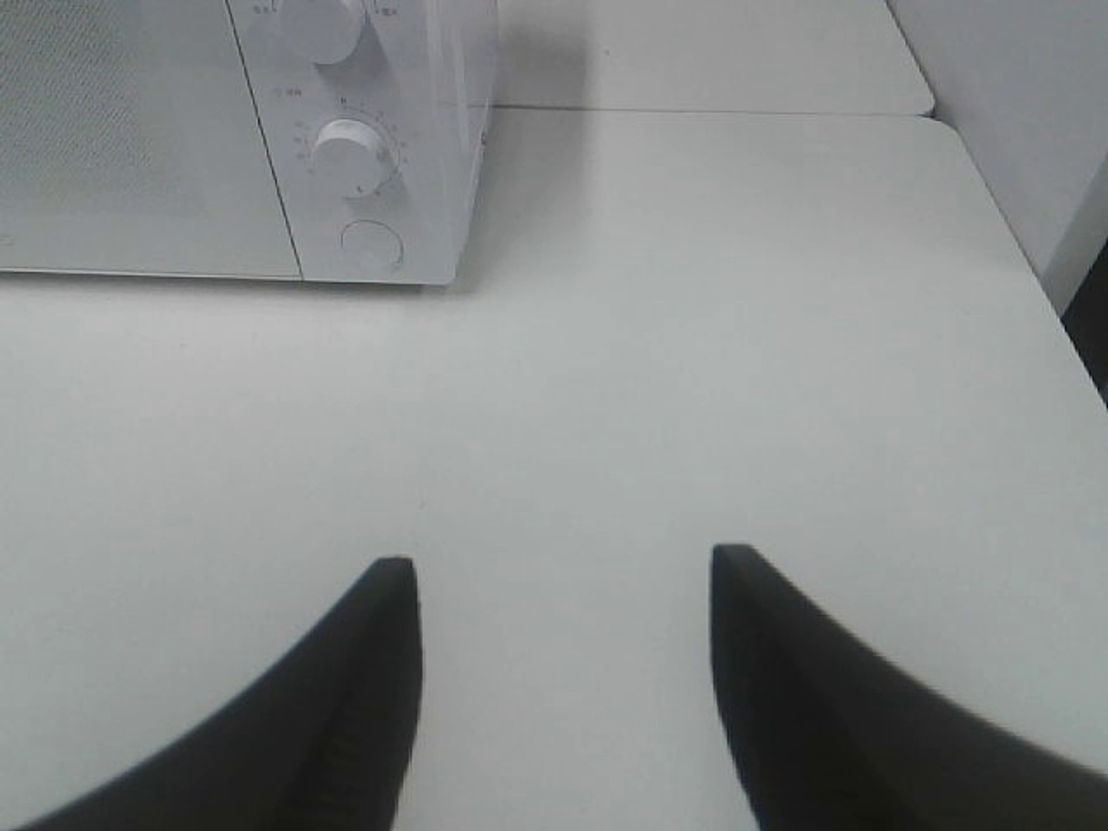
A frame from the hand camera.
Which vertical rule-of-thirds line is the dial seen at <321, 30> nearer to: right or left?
Left
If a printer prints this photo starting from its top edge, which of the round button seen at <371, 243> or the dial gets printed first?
The dial
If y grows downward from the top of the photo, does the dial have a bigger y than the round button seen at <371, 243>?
No
